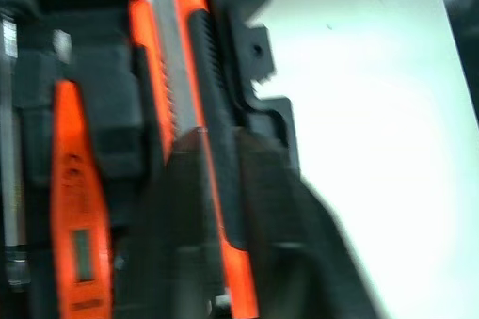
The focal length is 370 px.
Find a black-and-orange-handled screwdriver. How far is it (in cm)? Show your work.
Location: (79, 209)
Edges: (51, 213), (106, 209)
Apparent size = sqrt((106 - 51)^2 + (213 - 209)^2) = 55 px
Physical size ≈ 1.9 cm
Distance = focal length * physical size / apparent size = 370 * 1.9 / 55 = 12.8 cm
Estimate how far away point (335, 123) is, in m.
0.171
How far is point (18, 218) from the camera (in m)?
0.126
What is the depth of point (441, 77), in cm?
18.3
